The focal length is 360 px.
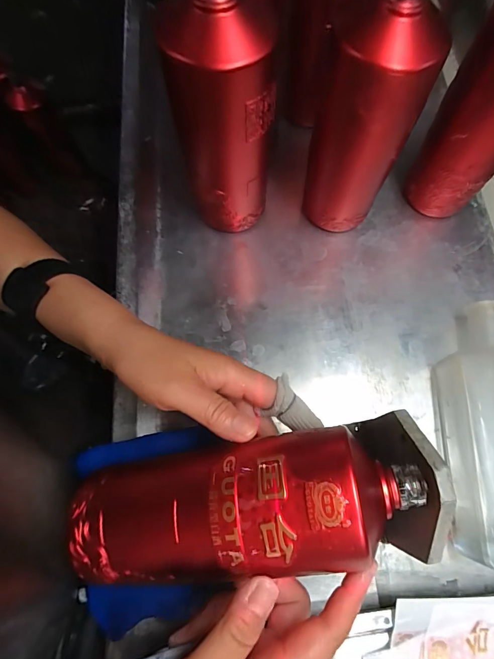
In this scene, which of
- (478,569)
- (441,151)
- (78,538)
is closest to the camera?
(78,538)

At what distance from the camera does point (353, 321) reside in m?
0.370

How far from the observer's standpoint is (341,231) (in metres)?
0.409

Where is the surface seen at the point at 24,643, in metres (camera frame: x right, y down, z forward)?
(-0.120, 0.173, 0.195)

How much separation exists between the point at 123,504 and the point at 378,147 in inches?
13.02

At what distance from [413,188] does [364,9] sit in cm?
18.0

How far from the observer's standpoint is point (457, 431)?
0.979 feet

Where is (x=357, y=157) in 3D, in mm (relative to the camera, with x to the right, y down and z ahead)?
(98, -146, 312)

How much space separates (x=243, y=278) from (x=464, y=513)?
0.300 m

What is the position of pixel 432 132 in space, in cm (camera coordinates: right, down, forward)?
(19.0, -19.7, 36.3)

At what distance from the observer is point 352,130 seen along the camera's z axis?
293mm

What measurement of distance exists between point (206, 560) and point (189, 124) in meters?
0.336

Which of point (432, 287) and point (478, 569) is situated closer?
point (478, 569)

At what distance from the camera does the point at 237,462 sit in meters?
0.210

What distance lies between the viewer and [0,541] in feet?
0.660

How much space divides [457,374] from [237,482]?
0.230 meters

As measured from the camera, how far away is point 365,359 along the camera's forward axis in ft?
1.170

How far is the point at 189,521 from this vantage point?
21.5 cm

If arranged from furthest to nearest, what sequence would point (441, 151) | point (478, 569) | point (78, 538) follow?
point (441, 151), point (478, 569), point (78, 538)

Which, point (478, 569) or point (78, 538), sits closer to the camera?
point (78, 538)

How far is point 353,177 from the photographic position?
334 mm

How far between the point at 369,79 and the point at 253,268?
7.61 inches

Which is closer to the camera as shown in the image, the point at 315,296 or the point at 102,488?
the point at 102,488
